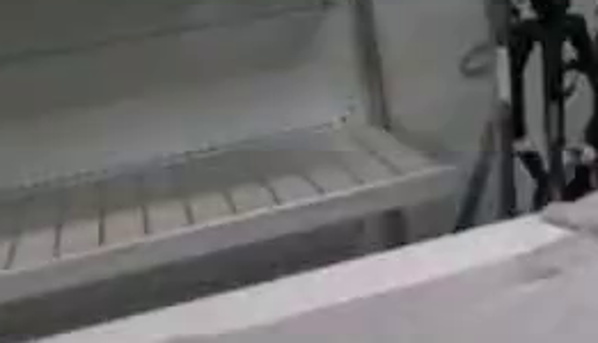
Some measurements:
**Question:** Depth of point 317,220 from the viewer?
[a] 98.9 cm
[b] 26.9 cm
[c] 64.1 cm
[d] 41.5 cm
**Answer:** [a] 98.9 cm

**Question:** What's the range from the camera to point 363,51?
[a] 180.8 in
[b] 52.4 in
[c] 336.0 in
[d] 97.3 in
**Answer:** [b] 52.4 in

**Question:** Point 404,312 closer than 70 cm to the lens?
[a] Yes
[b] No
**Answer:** [a] Yes

